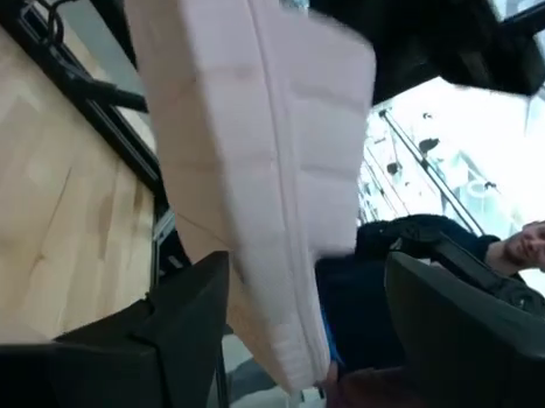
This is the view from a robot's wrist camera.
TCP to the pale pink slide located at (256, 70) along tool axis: 0.023m
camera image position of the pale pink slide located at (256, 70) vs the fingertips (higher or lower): Higher
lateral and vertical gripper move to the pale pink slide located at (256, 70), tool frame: Left by 0.016m, then up by 0.054m
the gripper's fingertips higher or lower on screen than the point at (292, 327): Higher
